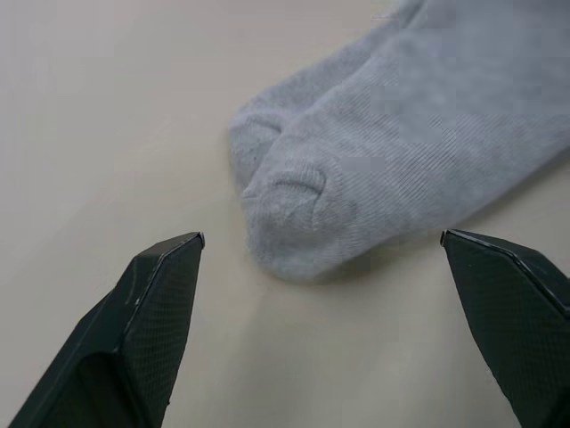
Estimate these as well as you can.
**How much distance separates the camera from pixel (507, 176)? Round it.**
It's about 11 cm away.

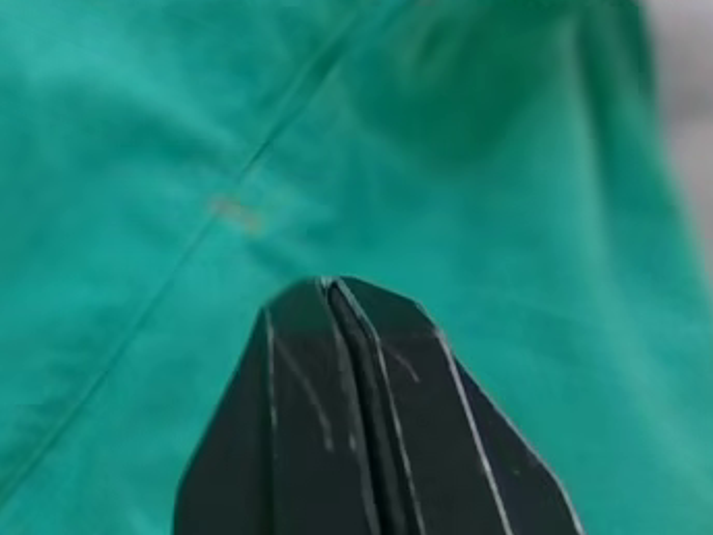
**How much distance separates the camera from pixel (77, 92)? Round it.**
It's about 15 cm away.

